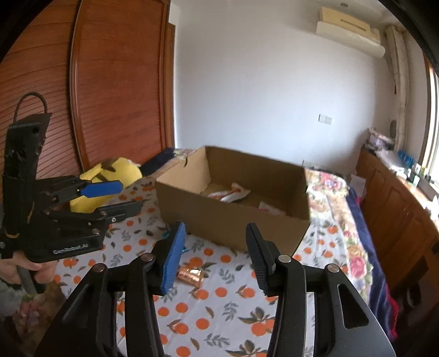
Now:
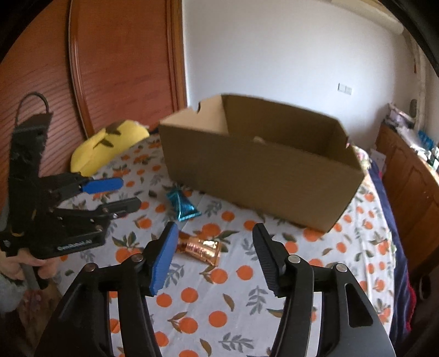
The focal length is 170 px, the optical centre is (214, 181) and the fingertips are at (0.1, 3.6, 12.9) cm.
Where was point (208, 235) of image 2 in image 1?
[194, 265]
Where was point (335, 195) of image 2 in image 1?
[288, 237]
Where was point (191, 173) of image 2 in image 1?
[180, 219]
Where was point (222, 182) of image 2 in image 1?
[204, 227]
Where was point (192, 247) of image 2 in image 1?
[182, 274]
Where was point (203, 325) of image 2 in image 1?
[192, 328]
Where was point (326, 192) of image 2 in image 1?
[281, 235]
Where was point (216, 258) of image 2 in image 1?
[200, 282]
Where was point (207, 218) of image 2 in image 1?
[192, 253]
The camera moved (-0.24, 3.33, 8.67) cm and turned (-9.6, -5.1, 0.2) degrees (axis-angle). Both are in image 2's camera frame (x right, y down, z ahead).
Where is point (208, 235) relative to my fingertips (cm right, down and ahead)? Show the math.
Match in image 1: (194, 265)
Lens distortion: small
Without the rotation = (194, 265) rotated by (9.6, 5.1, -0.2) degrees = (210, 232)
Shift in y = 232 - 235 = -3 px, too small to triangulate
Depth ≈ 23.2 cm
Right of the camera = (x - centre x) · depth / focal length = (208 - 214) · 23.2 / 170 = -0.8 cm
Down from the camera = (y - centre y) · depth / focal length = (235 - 181) · 23.2 / 170 = 7.4 cm
From the fingertips = (right, down, depth) - fingertips = (-0.8, 7.4, 23.2) - (0.1, 3.6, 12.9) = (-0.9, 3.8, 10.3) cm
Between the fingers? no
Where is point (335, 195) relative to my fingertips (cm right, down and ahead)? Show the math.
Match in image 1: (288, 237)
Lens distortion: too large to triangulate
Depth ≈ 17.3 cm
Right of the camera ≈ 15.2 cm
Down from the camera ≈ 1.7 cm
From the fingertips = (right, down, depth) - fingertips = (15.2, 1.7, 17.3) - (0.1, 3.6, 12.9) = (15.1, -1.9, 4.4) cm
Between the fingers? no
